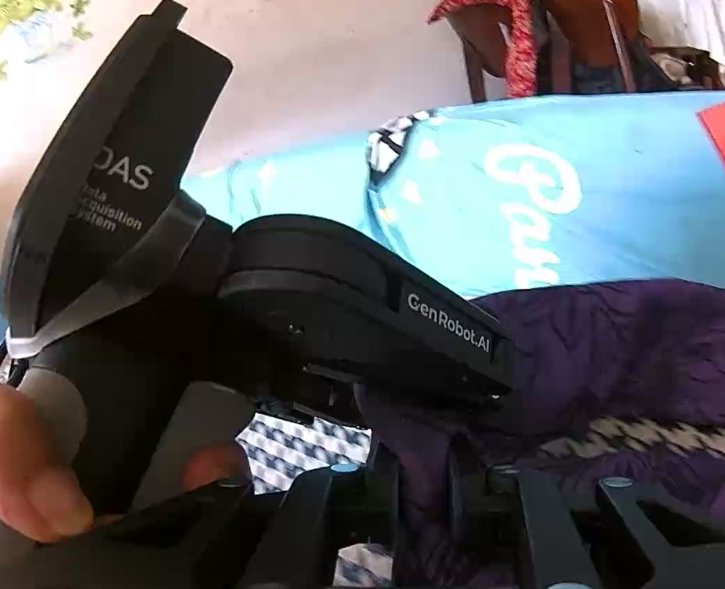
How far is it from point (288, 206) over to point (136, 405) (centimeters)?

~51.3 cm

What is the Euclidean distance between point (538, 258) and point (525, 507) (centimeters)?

~36.8 cm

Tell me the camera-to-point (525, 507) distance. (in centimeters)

~7.4 cm

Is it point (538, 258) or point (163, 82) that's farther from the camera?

point (538, 258)

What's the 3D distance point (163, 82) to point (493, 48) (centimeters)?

~174.4 cm

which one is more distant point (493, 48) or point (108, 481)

point (493, 48)

